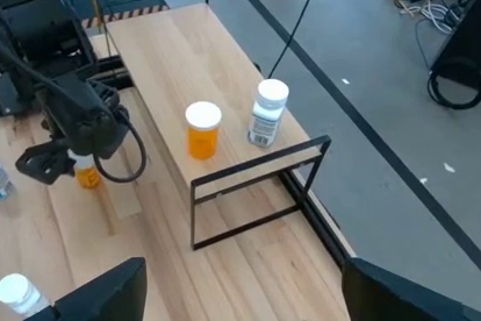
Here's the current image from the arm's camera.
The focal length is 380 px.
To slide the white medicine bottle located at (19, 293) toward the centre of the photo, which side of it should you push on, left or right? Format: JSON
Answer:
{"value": "left"}
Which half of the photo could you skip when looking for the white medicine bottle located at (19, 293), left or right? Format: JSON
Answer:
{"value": "right"}
